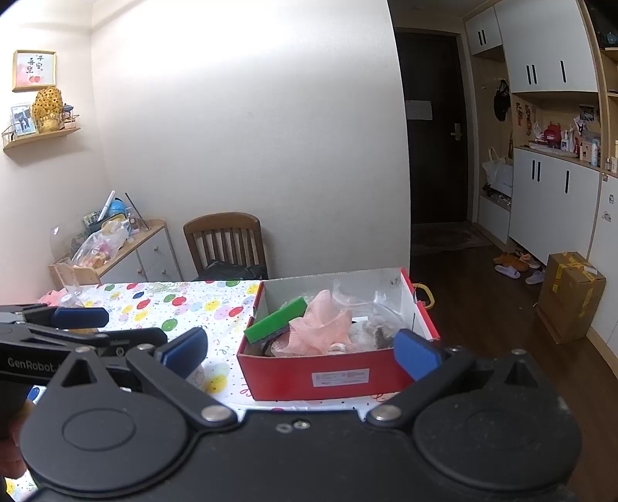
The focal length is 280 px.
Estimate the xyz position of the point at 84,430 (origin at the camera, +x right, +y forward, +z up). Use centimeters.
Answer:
(-4.5, 3.9, -3.4)

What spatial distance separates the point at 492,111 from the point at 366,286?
2900 mm

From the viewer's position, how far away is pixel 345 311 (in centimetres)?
39.8

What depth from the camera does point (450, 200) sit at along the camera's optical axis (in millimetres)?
2803

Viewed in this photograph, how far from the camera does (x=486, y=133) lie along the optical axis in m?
2.279

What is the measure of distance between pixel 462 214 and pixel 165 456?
11.196 ft

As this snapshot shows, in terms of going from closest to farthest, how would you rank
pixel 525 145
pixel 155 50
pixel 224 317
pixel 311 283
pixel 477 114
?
pixel 311 283 < pixel 224 317 < pixel 155 50 < pixel 525 145 < pixel 477 114

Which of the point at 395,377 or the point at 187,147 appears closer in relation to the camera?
the point at 395,377

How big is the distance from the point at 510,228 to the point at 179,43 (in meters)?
2.781

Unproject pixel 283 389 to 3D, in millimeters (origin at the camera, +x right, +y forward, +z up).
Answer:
(-28, 401, -188)

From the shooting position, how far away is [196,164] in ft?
4.322

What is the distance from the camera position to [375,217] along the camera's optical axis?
4.506ft

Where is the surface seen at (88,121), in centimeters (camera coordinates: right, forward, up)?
(-121.0, 113.8, 80.3)

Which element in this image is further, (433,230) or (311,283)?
(433,230)

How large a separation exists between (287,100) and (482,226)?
2.477m

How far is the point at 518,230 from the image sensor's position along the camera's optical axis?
1922 mm

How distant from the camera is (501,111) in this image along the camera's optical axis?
2.086 meters

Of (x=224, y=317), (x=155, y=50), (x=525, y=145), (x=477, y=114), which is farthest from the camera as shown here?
(x=477, y=114)

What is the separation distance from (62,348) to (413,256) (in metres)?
2.554

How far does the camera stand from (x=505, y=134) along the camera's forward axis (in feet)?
7.179

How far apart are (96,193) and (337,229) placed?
1.352 m

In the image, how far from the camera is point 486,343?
1.345 metres
